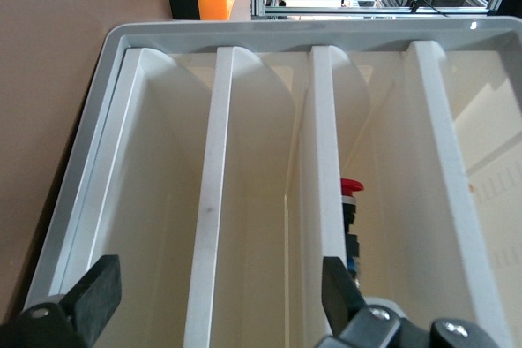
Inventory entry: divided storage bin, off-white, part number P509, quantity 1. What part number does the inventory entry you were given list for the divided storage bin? The entry lists the part number as P509.
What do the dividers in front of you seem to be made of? The dividers seem to be made of smooth, off-white plastic.
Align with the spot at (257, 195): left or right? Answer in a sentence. To line up with the spot at (257, 195), the gripper must shift right.
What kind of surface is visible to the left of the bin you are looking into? A plain brown surface
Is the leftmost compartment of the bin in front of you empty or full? The part of the leftmost compartment that I can see looks empty.
